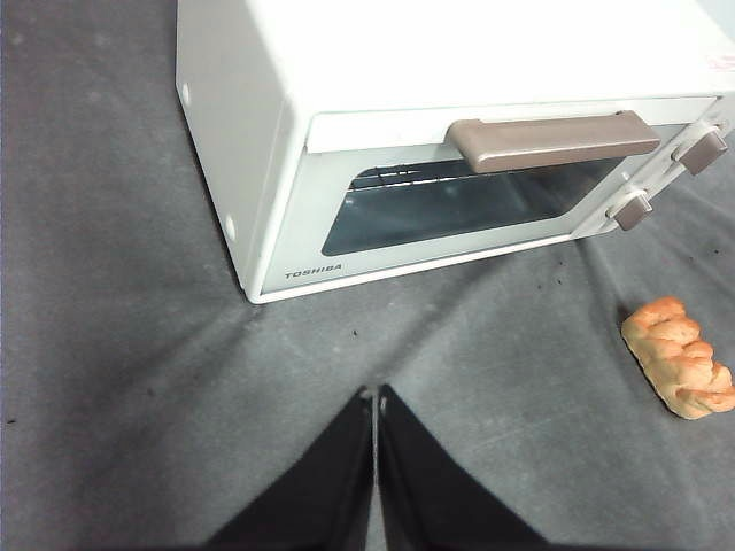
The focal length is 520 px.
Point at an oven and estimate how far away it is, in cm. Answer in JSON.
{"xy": [379, 69], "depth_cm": 23.3}
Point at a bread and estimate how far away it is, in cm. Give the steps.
Position in the image: (680, 357)
Edges: (650, 382), (708, 343)
Size in pixels = √((708 - 650)² + (382 - 343)²) = 70 px
Real size ≈ 5.7 cm
Distance = focal length · real size / size in pixels = 520 · 5.7 / 70 = 42.3 cm
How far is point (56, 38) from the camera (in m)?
0.46
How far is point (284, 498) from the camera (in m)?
0.07
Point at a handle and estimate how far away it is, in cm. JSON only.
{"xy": [551, 140], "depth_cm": 26.9}
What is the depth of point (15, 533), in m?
0.27
